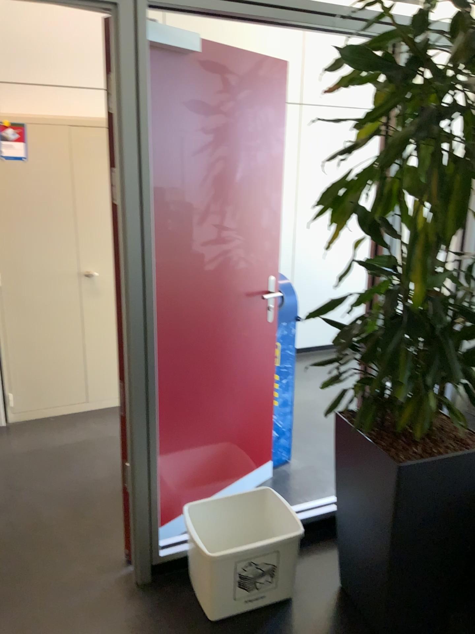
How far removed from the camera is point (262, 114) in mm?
2330

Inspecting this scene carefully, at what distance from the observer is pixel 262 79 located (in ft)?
7.48

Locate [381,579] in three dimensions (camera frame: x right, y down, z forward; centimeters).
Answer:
(50, 93, 183)

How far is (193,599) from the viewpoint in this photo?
207 cm

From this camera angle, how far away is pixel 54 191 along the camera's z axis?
3.22m

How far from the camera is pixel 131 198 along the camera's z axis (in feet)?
5.80

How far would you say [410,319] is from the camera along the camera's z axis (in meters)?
1.54

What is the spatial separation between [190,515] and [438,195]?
1.51 metres

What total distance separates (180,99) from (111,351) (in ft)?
6.88

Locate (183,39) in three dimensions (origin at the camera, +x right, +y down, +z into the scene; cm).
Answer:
(-19, -96, 189)

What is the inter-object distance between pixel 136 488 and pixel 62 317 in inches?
66.1

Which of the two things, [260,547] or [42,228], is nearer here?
[260,547]

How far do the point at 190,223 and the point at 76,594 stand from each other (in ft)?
5.01

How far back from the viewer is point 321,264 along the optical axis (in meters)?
4.67

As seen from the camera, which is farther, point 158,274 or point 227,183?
point 227,183

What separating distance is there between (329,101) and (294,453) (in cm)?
282

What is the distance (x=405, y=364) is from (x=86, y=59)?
10.1 feet

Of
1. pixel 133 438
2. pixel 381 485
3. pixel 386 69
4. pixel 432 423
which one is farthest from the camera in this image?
pixel 133 438

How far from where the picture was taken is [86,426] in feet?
11.2

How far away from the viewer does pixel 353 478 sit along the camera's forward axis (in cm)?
194

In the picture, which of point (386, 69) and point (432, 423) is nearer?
point (386, 69)

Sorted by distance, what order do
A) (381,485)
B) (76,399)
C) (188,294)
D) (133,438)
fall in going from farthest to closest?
(76,399), (188,294), (133,438), (381,485)

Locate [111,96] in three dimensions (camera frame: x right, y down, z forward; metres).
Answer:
(-0.42, -0.71, 1.77)
